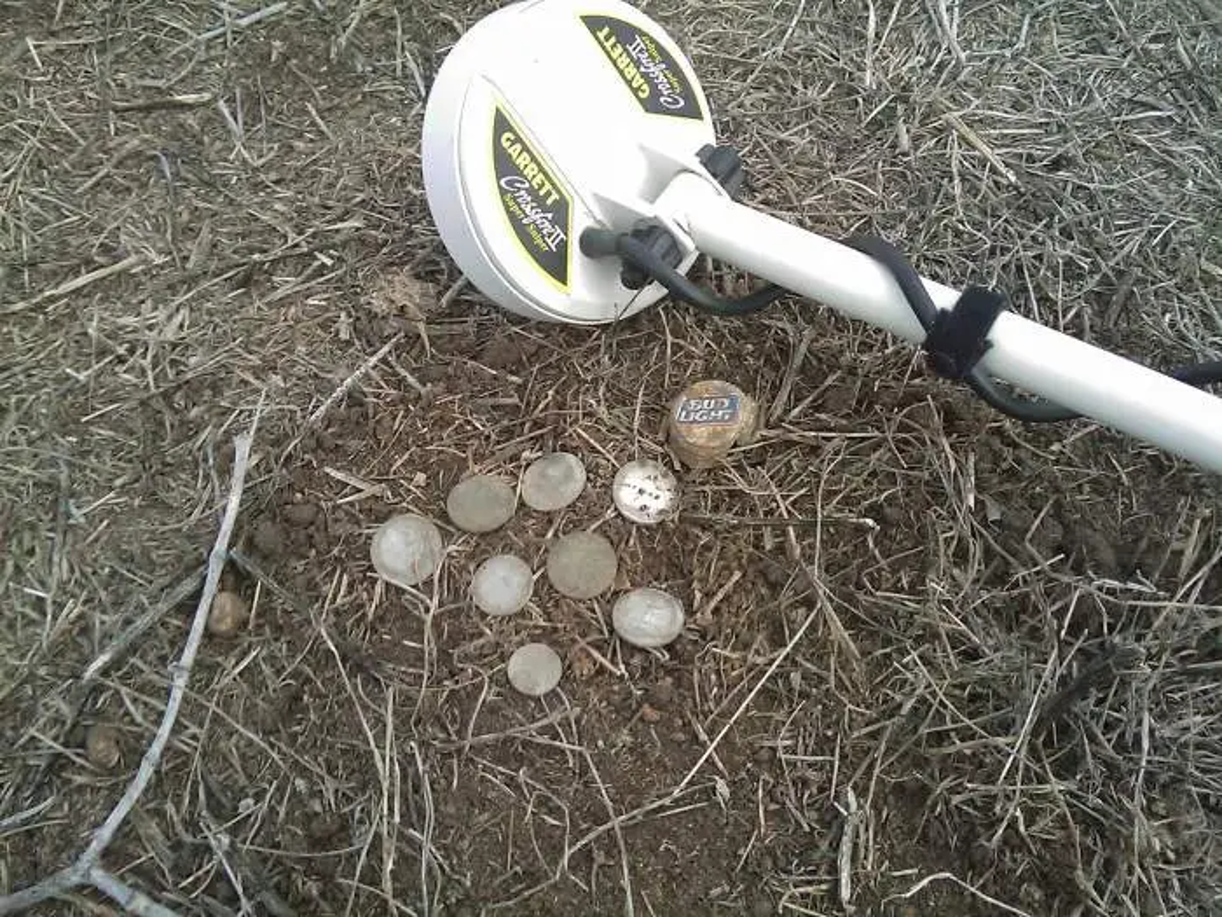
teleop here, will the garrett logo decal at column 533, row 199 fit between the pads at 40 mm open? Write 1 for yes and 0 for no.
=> 1
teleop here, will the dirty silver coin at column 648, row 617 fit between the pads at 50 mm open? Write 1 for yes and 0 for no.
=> 1
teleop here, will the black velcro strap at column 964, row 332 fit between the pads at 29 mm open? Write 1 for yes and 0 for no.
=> 1
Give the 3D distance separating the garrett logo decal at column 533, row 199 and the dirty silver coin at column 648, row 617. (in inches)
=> About 6.0 in
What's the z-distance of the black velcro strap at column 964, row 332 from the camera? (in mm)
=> About 425 mm
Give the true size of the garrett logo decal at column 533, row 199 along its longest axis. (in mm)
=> About 69 mm
